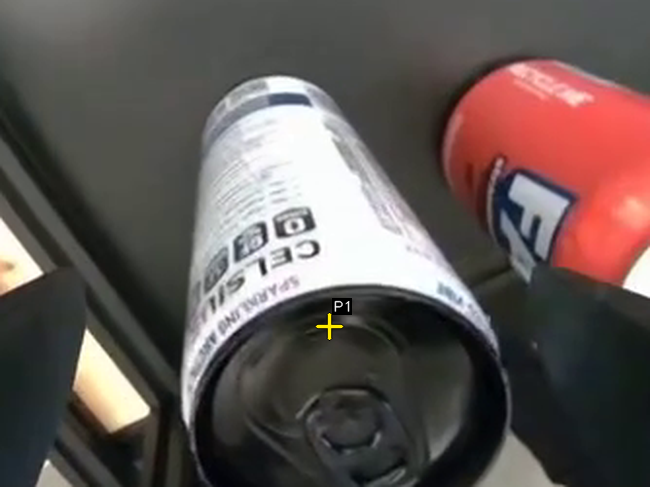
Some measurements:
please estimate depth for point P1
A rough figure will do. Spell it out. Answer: Nine centimetres
